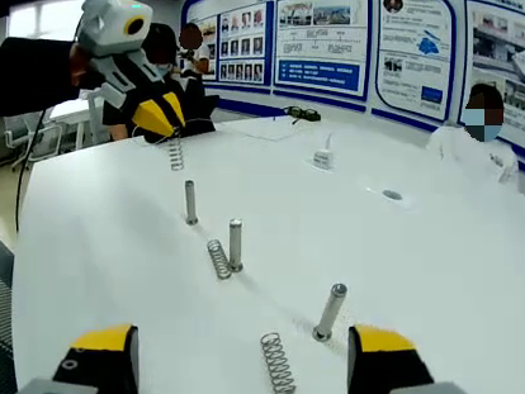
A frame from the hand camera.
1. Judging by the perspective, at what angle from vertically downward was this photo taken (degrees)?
64 deg.
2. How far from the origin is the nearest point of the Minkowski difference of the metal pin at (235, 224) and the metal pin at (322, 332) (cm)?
10.1 cm.
